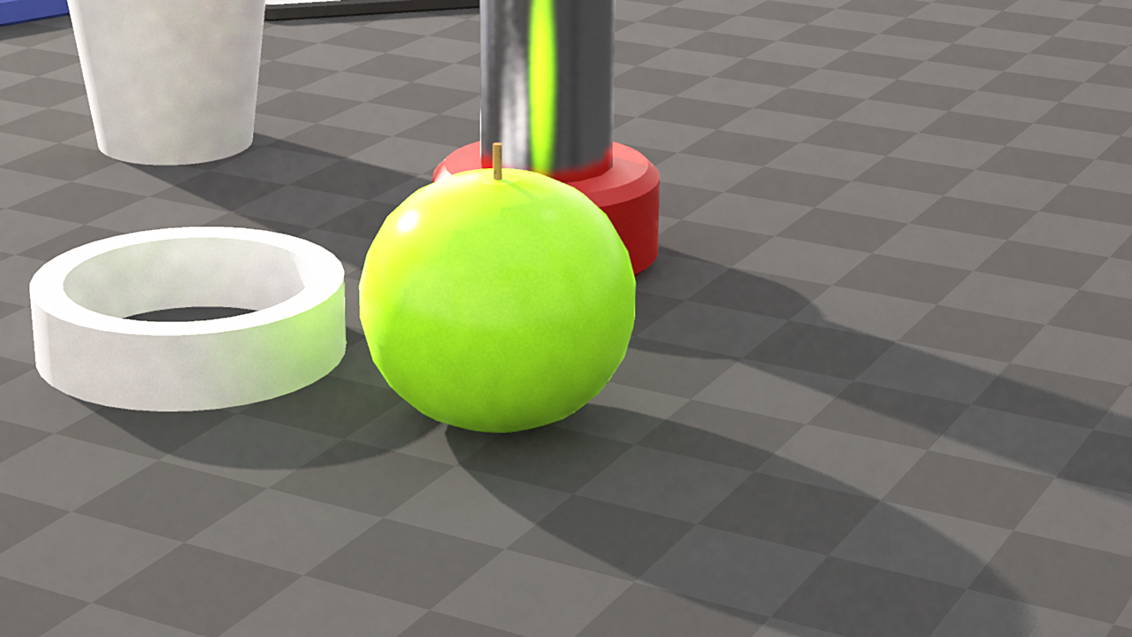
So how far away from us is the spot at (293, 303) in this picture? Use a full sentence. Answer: The scene depth at the spot at (293, 303) is 67.8 centimetres.
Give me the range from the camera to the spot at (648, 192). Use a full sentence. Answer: The camera is separated from the spot at (648, 192) by 75.8 centimetres.
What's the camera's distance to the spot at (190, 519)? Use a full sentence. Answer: The distance from the camera to the spot at (190, 519) is 59.7 centimetres.
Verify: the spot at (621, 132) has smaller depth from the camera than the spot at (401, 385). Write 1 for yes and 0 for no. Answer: 0
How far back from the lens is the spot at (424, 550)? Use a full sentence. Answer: In this image, the depth of the spot at (424, 550) is roughly 58.1 centimetres.
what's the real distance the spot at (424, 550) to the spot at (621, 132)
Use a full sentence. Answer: The spot at (424, 550) and the spot at (621, 132) are 37.9 centimetres apart.
